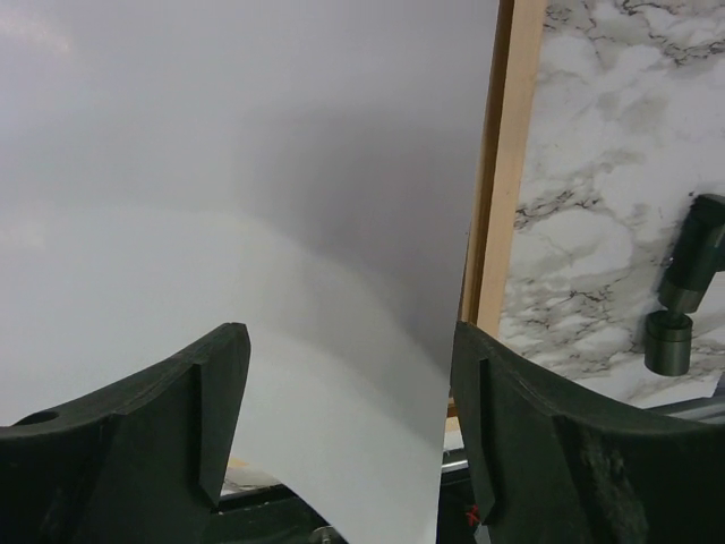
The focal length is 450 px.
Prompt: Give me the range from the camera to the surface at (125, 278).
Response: 237 millimetres

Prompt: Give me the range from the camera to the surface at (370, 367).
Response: 294 millimetres

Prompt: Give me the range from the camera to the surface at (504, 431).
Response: 93 millimetres

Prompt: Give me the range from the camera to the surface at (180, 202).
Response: 221 millimetres

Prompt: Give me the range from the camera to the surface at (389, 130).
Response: 221 millimetres

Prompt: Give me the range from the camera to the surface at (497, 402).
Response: 97 millimetres

